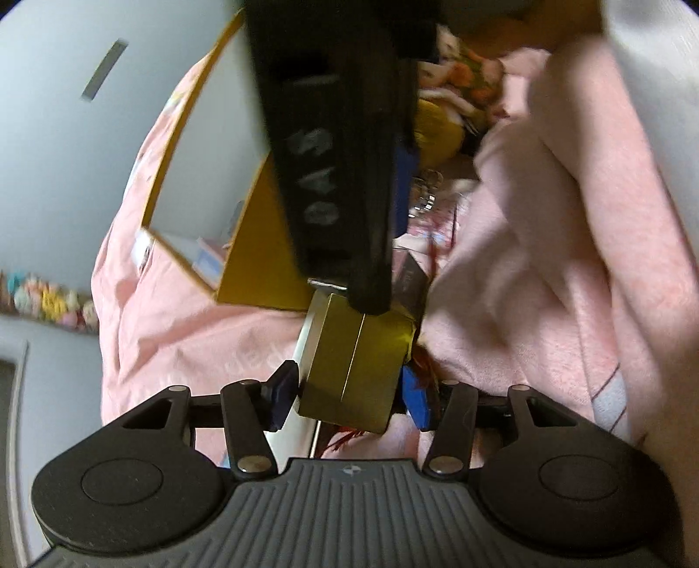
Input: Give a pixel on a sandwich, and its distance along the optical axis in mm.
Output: Not visible.
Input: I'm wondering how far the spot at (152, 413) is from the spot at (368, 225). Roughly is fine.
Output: 83 mm.
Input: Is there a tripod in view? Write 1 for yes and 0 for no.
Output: 0
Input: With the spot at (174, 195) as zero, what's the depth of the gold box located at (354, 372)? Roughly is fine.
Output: -196 mm.
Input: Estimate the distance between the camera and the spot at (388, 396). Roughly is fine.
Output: 136 mm.
